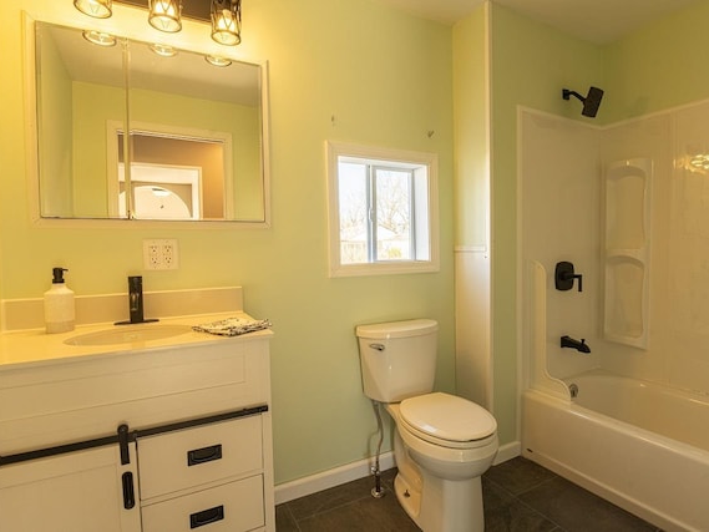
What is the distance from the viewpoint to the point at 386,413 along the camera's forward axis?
6.55ft

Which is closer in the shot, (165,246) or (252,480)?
(252,480)

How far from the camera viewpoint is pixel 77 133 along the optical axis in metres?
1.44

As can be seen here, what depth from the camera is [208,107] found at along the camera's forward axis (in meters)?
1.63

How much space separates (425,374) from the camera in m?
1.85

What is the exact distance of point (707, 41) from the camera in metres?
1.91

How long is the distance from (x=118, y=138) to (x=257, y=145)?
51cm

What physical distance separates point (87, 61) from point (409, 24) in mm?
1485

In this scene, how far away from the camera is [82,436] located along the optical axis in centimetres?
107

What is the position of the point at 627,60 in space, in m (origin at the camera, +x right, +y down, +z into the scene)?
(1.67, -1.26, 2.27)

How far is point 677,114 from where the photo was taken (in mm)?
2034

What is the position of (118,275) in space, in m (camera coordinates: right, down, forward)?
(-0.89, 0.04, 1.50)

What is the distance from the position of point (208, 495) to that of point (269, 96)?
1.55m

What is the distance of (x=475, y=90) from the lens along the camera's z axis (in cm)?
200

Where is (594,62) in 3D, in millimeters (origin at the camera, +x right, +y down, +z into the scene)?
(1534, -1293, 2370)

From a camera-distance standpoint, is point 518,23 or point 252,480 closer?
point 252,480

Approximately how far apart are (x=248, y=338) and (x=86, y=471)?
537 millimetres

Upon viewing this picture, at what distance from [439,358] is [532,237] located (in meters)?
0.87

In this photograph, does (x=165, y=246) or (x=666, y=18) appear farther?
(x=666, y=18)

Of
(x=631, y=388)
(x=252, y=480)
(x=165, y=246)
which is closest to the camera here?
(x=252, y=480)

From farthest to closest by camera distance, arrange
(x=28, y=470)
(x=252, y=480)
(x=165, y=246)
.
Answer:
(x=165, y=246)
(x=252, y=480)
(x=28, y=470)

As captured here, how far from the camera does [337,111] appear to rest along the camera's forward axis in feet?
6.05

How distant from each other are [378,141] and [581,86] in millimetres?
1414
